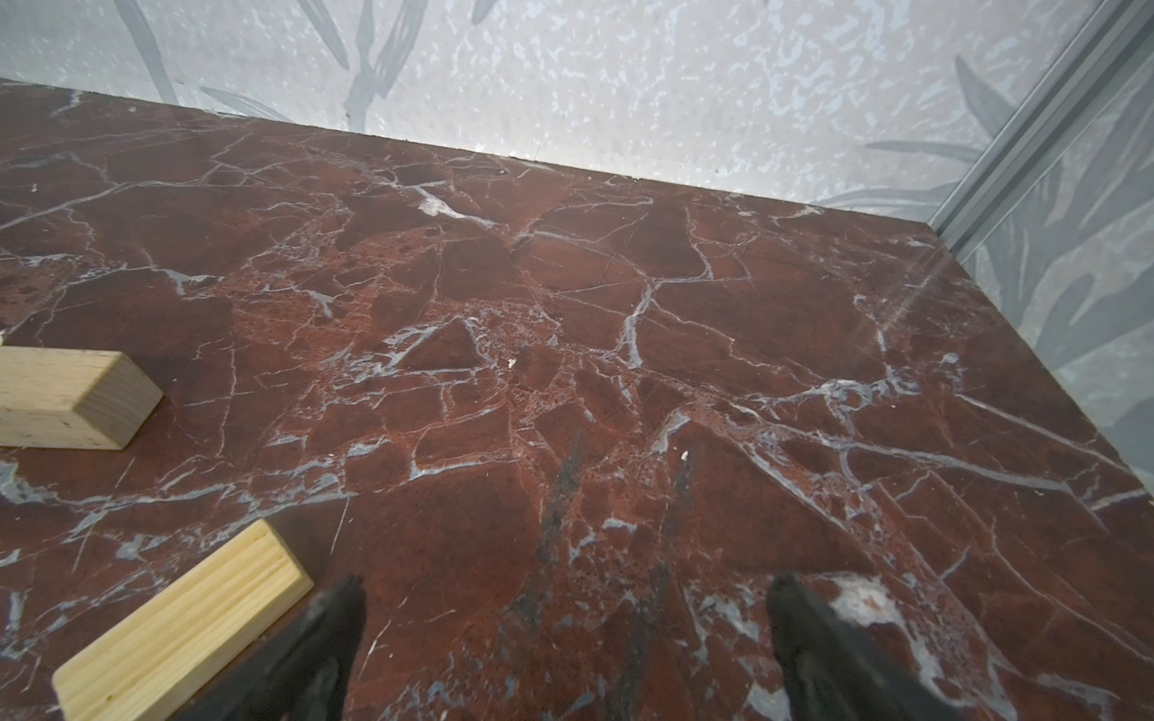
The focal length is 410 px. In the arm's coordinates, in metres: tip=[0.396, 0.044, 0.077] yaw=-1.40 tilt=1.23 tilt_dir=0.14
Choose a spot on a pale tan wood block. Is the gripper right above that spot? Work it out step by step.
Pale tan wood block: at (142, 669)
Going straight down, the gripper lands at: (541, 658)
Error right in the image ~ -0.122 m
Error up in the image ~ -0.006 m
Image right, in the arm's axes = (cos(yaw), sin(yaw)) = (cos(-1.40), sin(-1.40)) = (0.170, -0.985)
Image up, in the arm's axes = (-sin(yaw), cos(yaw)) = (0.985, 0.170)
Move = error right * image right + error up * image up = -0.122 * (0.170, -0.985) + (-0.006) * (0.985, 0.170) = (-0.027, 0.119) m
Target = tip + move = (0.396, 0.044) + (-0.027, 0.119) = (0.369, 0.163) m
Distance to move = sqrt((-0.027)**2 + 0.119**2) = 0.122 m
Lined up (within 0.02 m)? 0.122 >= 0.02, so no
